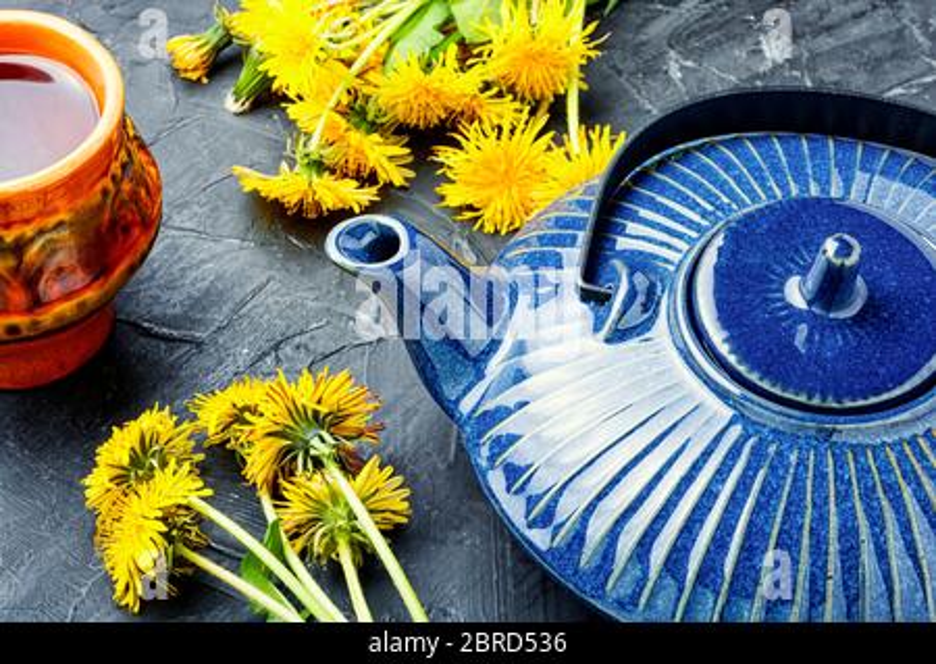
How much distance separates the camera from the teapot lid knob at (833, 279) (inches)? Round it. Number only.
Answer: 22
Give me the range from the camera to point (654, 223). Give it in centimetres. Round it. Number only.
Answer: 61
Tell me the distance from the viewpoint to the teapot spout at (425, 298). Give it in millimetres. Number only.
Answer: 612
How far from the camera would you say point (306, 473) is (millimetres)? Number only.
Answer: 637
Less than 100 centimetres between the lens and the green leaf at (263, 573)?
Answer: Yes.
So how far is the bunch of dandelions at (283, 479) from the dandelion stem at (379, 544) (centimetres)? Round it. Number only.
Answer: 4
